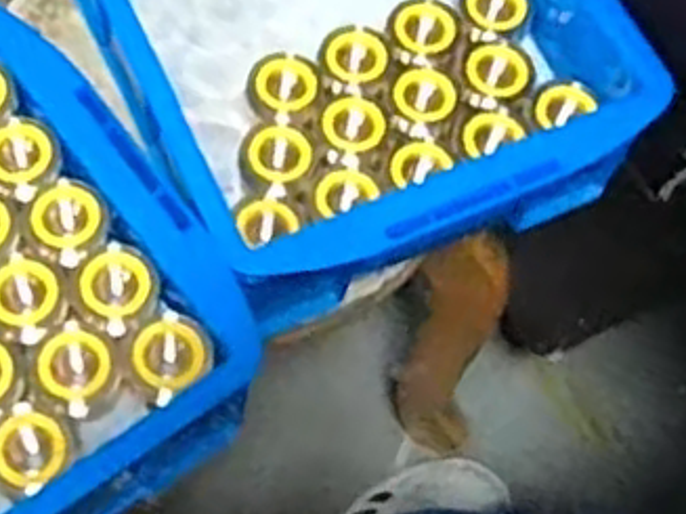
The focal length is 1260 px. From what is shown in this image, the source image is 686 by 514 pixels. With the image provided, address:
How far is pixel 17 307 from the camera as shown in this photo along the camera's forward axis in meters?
0.572

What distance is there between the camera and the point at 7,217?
581mm

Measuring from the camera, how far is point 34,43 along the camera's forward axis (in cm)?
60.8

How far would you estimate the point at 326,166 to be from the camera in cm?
65.3

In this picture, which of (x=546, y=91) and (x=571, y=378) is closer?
(x=546, y=91)

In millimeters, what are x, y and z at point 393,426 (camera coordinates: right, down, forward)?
(43, 150, 1142)

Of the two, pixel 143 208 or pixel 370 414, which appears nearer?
pixel 143 208

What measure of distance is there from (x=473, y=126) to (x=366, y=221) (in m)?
0.102

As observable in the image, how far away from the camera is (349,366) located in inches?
44.85

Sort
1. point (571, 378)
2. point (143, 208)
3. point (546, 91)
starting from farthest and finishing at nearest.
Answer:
point (571, 378) > point (546, 91) > point (143, 208)

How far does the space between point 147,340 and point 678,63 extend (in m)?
0.304

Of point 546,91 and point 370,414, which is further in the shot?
point 370,414

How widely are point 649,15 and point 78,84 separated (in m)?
0.292

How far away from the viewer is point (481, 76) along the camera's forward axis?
0.680 meters

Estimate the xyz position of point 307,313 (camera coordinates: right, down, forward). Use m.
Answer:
(-0.020, 0.030, 0.684)

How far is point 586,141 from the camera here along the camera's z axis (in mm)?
622

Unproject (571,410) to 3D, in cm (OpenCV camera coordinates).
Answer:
(19.6, 13.2, 113.1)

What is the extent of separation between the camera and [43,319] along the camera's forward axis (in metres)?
0.566

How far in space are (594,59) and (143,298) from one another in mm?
278

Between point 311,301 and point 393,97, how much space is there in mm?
117

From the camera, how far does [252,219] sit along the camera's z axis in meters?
0.624

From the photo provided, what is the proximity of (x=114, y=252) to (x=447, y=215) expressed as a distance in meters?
0.156

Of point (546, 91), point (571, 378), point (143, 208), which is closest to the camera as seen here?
point (143, 208)
